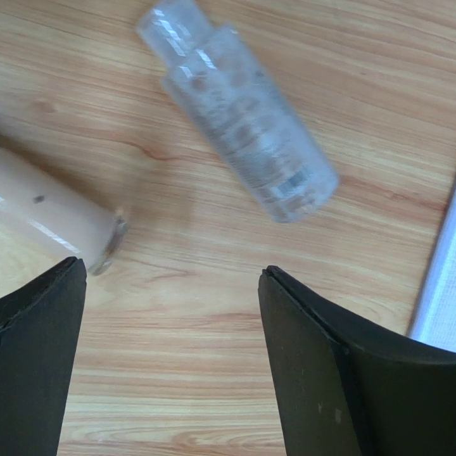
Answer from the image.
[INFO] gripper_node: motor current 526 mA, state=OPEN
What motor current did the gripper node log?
It logged a motor current of 526 mA.
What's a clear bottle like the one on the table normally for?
It's normally used to hold and dispense liquids.
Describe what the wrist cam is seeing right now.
Two dark gripper fingers are open over a light wood-grain surface. A clear, empty-looking bottle lies on its side near the top, and a pale beige cylindrical item comes in from the left. The edge of something whitish-blue shows at the right.
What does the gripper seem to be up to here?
Probably approaching tabletop items to pick one up.
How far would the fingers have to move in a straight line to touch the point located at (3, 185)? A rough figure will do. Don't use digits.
nine centimetres
